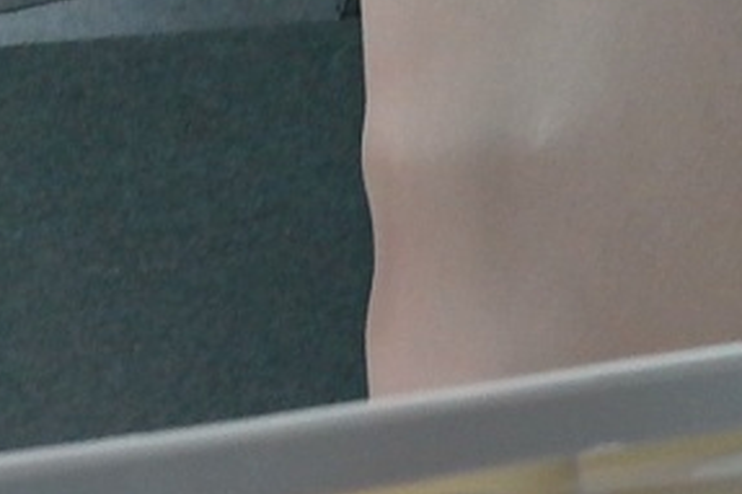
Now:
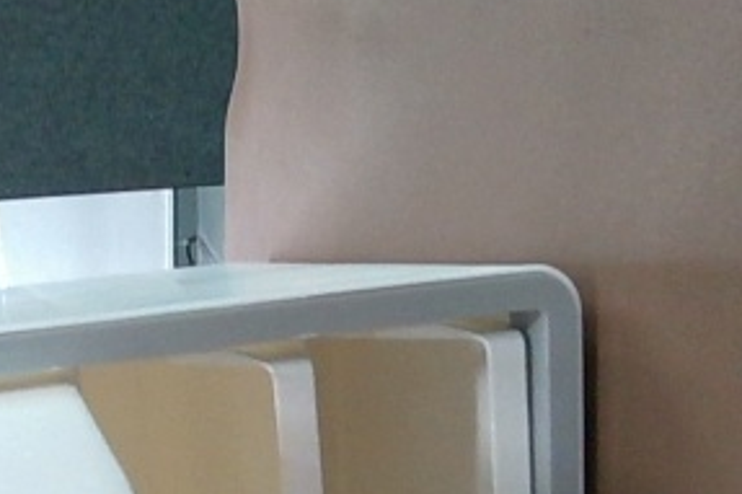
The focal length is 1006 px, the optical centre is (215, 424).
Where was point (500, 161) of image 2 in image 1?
out of view
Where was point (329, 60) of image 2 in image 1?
[498, 204]
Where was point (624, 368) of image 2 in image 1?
out of view
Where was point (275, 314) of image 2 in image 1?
[540, 407]
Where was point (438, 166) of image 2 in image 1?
[695, 269]
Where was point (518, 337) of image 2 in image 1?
out of view
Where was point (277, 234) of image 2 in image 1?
hidden
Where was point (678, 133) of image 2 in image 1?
out of view
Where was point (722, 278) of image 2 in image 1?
out of view
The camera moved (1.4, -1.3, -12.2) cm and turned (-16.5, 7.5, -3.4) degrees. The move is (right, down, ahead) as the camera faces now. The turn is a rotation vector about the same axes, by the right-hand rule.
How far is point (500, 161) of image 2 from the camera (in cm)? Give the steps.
In image 1: out of view, so can't triangulate
Estimated depth ≈ 33.8 cm
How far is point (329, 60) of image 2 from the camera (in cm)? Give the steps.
In image 1: (498, 204)
Lens distortion: small
Without the rotation = (498, 204) rotated by (16.5, -7.5, 3.4) degrees = (405, -102)
Disparity in y = -102 - 60 = -162 px
Pixels from centre = -102 - 424 = -526 px
Depth = (focal length × move down - pixels from centre × move ahead) / disparity = (1006 × (-1.3) - (-526) × (-12.2)) / (-162) = (-1307.8 - 6417.2) / (-162) = -7725 / (-162) = 47.7 cm
